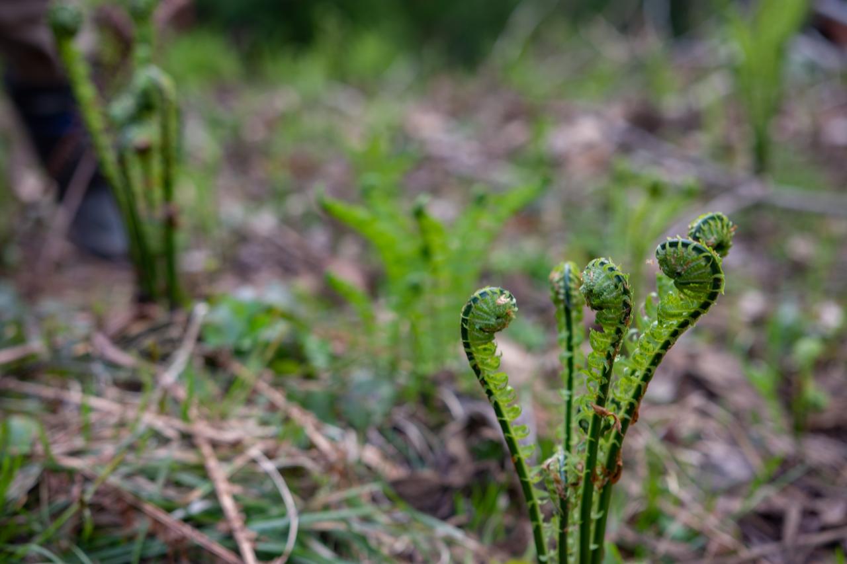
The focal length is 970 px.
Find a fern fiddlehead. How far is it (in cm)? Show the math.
Pixel: (669, 327)
Endpoints: (585, 561), (714, 213)
Size in pixels = √((714 - 585)² + (561 - 213)²) = 371 px
True size ≈ 15.9 cm
Distance = focal length × true size / size in pixels = 970 × 15.9 / 371 = 41.6 cm
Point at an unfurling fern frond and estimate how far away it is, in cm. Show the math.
Pixel: (568, 359)
Endpoints: (562, 560), (568, 262)
Size in pixels = √((568 - 562)² + (560 - 262)²) = 298 px
True size ≈ 13.6 cm
Distance = focal length × true size / size in pixels = 970 × 13.6 / 298 = 44.3 cm
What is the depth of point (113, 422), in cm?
63.4
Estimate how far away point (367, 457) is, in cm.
63.7
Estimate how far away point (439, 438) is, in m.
0.669
